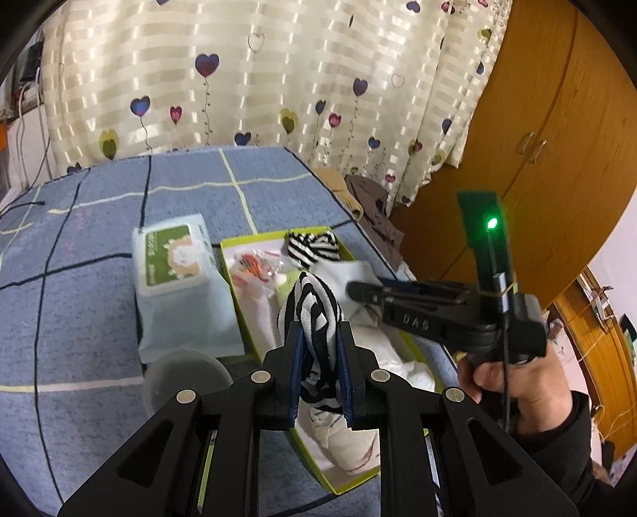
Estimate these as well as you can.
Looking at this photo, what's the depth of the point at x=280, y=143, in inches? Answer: Maybe 25.6 inches.
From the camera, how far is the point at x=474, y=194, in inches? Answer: It's 4.9 inches away.
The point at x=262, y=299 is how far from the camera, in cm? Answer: I'd say 24.0 centimeters.
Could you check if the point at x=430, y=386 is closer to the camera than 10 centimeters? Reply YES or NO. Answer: NO.
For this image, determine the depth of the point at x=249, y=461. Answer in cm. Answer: Maybe 4.3 centimeters.
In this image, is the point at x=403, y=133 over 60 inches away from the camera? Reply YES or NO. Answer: NO.
